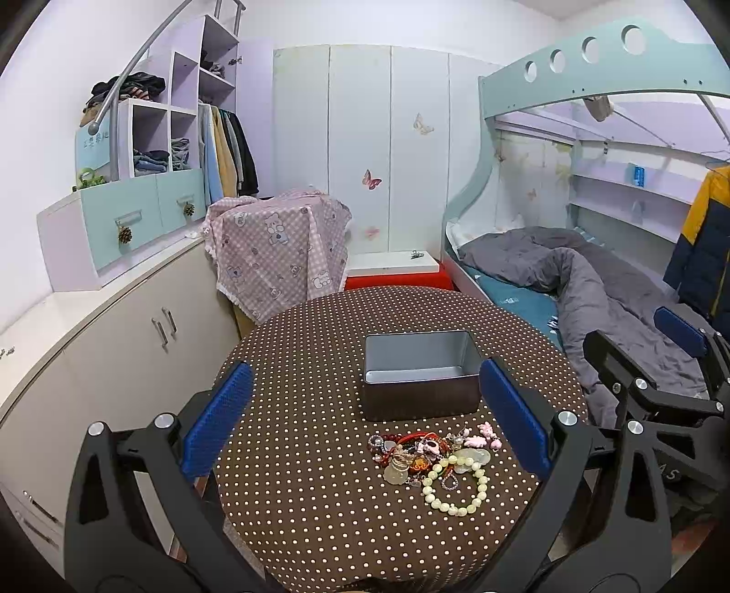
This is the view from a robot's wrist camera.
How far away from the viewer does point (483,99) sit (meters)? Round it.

It's roughly 1.45 m from the lens.

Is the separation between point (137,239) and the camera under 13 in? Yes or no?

no

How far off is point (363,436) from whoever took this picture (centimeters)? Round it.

Around 28 cm.

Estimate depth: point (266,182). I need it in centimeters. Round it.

155 cm.

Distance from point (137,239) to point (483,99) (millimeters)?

Close to 1998 mm.

